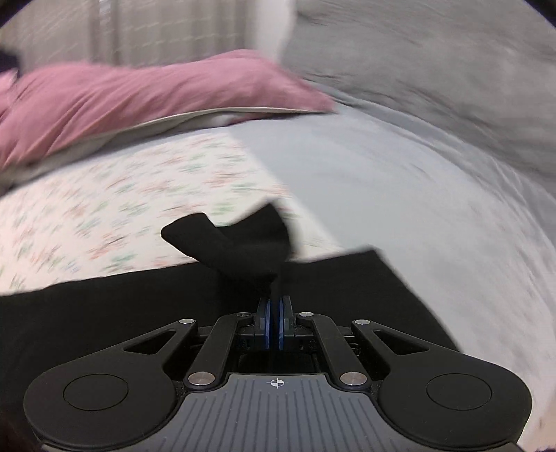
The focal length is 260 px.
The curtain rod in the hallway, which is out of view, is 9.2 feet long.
### Work out how far the plain pale-grey sheet at pixel 382,180 is from the camera's viewpoint.
Maybe 42.7 cm.

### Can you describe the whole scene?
A black gripper is over a bed, with a black cloth bunched up at its fingers and spread out around them. The bedding is pale grey on one side and white with a small floral print on the other. A pink cloth lies further back, near a pale wall or curtain.

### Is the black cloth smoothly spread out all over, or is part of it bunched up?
Part of it is bunched up

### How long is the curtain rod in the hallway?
The curtain rod in the hallway is 9.2 feet long.

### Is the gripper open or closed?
Closed, or nearly so

